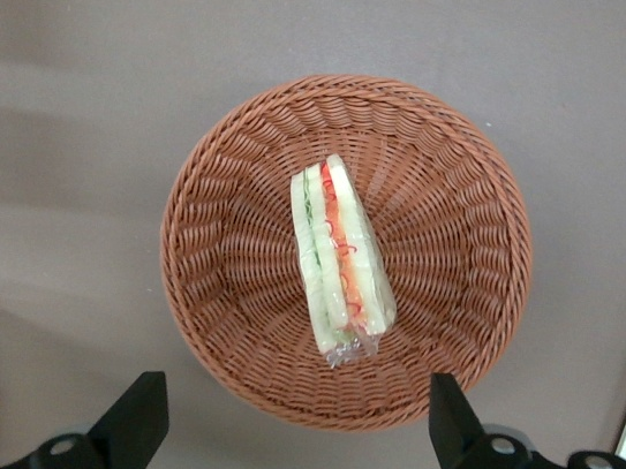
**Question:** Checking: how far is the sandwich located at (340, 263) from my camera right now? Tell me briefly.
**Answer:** 30.1 centimeters from the camera.

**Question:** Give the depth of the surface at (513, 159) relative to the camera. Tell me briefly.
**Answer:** Somewhere near 37.0 centimeters.

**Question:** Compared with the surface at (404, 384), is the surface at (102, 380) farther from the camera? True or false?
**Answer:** true

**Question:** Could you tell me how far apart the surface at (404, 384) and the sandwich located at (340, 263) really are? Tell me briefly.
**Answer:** Roughly 15.4 centimeters in a straight line.

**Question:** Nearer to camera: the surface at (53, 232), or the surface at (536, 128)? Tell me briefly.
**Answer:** The surface at (536, 128).

